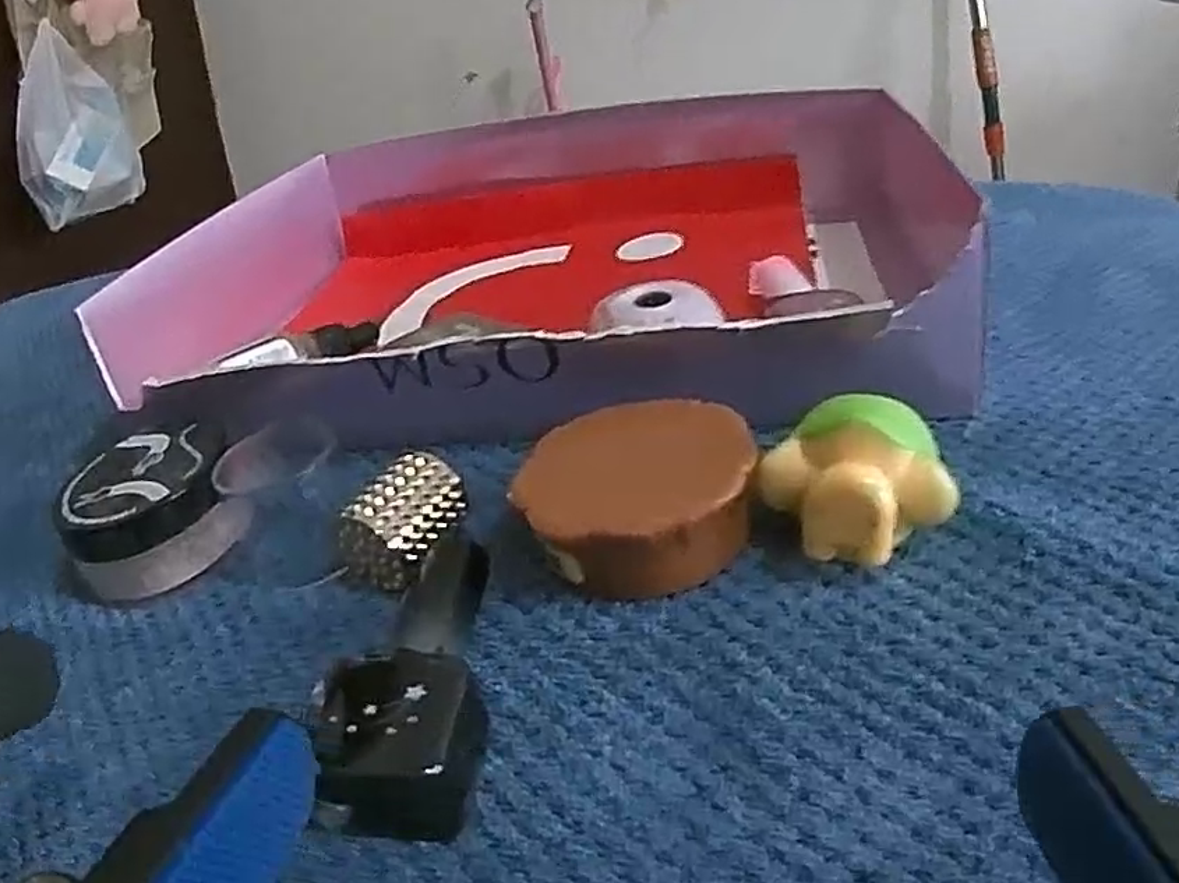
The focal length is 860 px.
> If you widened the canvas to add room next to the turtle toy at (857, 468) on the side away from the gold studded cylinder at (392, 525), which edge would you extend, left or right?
right
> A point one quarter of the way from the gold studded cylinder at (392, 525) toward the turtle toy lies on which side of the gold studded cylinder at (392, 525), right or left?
right
